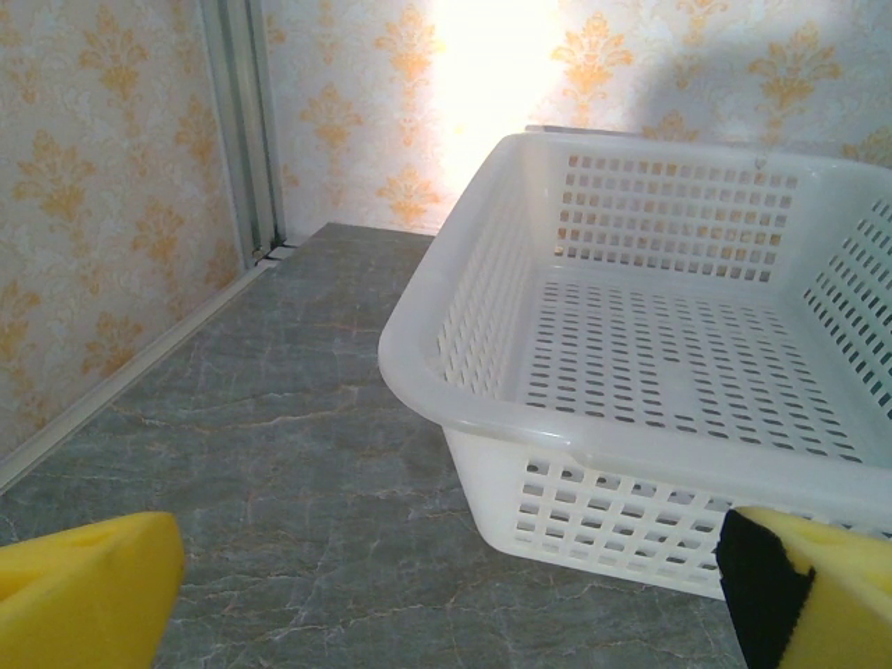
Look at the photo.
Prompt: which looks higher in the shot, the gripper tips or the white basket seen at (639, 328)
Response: the white basket seen at (639, 328)

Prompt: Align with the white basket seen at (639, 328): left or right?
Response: right

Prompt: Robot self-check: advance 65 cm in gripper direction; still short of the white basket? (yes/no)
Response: no

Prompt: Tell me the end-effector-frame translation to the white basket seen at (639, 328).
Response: right 13.0 cm; down 8.5 cm; forward 27.0 cm

